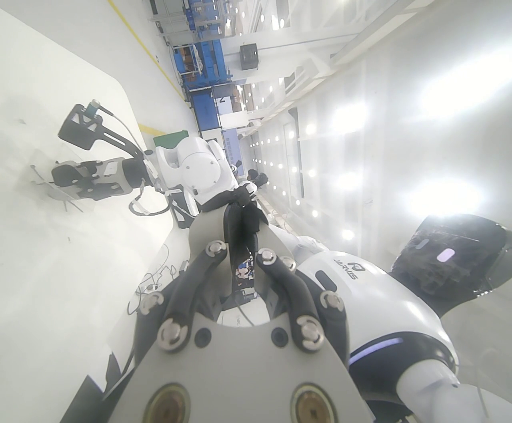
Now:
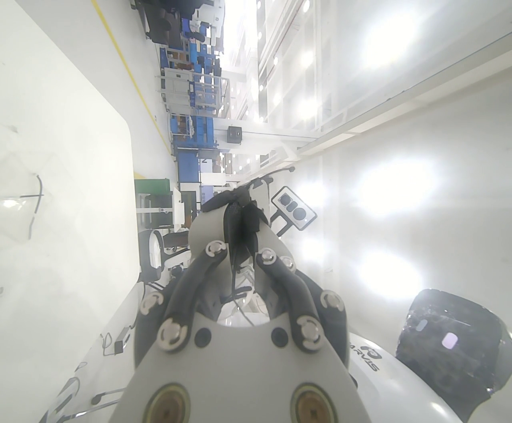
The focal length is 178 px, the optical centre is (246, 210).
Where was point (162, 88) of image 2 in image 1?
[154, 14]
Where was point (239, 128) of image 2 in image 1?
[253, 45]
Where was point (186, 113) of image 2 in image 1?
[189, 42]
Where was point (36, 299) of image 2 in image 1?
[96, 242]
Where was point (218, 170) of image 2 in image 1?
[239, 108]
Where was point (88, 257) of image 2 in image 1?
[124, 212]
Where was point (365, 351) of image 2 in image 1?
[351, 266]
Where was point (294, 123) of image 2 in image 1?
[326, 16]
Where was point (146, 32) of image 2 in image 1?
out of view
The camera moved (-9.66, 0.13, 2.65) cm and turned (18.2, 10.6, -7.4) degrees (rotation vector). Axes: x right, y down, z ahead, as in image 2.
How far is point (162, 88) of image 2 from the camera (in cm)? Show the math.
Match in image 1: (154, 14)
Lens distortion: small
Corrected for the turn = (154, 14) rotated by (-18.2, -10.6, 7.4) degrees = (158, 89)
Shift in x = 158 - 162 = -4 px, too small to triangulate
Depth by eye ≈ 445.0 cm
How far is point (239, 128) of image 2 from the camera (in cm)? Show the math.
Match in image 1: (253, 45)
Lens distortion: small
Corrected for the turn = (253, 45) rotated by (-18.2, -10.6, 7.4) degrees = (236, 128)
Shift in x = 236 - 239 = -3 px, too small to triangulate
Depth by eye ≈ 517.4 cm
